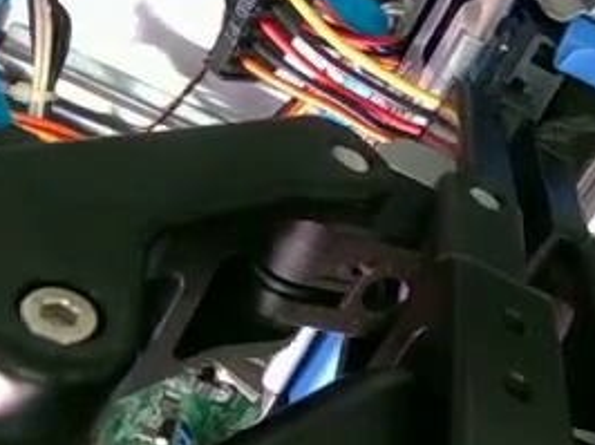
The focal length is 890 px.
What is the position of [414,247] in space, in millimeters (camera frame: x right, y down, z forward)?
(15, 3, 115)

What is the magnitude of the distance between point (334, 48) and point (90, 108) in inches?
7.54

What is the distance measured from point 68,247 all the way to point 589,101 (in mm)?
104

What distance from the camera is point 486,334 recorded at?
0.285ft

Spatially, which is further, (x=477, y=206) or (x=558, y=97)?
(x=558, y=97)

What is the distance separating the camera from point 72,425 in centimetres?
7.4

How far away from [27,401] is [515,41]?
110 mm

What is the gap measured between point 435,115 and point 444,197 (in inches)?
1.44

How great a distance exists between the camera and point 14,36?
0.31 m

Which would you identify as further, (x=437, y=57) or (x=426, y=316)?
(x=437, y=57)

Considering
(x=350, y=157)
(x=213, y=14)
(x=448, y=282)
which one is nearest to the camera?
(x=448, y=282)

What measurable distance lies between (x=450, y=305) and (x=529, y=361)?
1.0 centimetres

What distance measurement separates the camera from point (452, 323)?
8.7 cm

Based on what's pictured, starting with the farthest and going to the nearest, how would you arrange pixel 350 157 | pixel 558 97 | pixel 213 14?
pixel 213 14, pixel 558 97, pixel 350 157

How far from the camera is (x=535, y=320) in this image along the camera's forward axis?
93 millimetres

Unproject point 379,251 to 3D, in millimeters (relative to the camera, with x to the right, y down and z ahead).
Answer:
(11, 4, 113)

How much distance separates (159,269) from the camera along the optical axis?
3.66 inches

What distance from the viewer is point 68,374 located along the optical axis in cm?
7.1

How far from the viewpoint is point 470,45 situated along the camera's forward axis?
156mm

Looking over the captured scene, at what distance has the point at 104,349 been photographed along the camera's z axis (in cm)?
7.3

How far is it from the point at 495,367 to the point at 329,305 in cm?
3.5

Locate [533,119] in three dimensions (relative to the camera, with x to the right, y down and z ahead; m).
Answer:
(0.042, -0.018, 0.154)

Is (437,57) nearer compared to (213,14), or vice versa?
(437,57)
